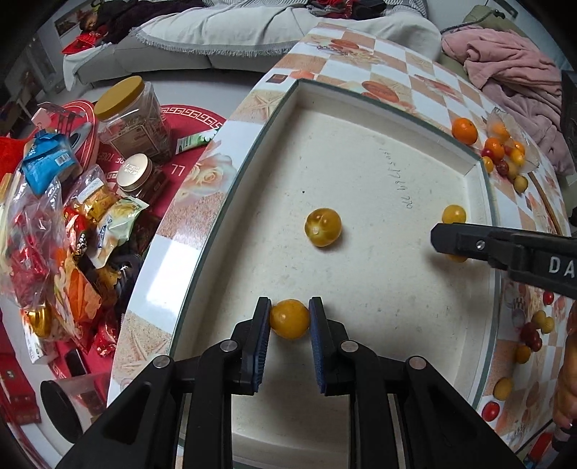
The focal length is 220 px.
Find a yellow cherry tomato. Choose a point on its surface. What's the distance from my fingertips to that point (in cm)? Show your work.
Where the fingertips would meet: at (290, 304), depth: about 13.1 cm
Yellow cherry tomato: at (289, 319), depth: about 11.2 cm
Ahead = object depth - fingertip depth = 11.2 - 13.1 = -1.9 cm
Right of the fingertips: about 0.0 cm
Down from the fingertips: about 0.4 cm
Distance = sqrt(ahead^2 + right^2 + down^2) = sqrt((-1.9)^2 + 0.0^2 + 0.4^2) = 1.9 cm
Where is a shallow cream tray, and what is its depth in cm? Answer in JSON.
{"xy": [379, 105], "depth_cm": 16.4}
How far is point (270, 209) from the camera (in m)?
0.154
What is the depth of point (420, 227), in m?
0.157
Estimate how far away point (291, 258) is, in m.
0.144
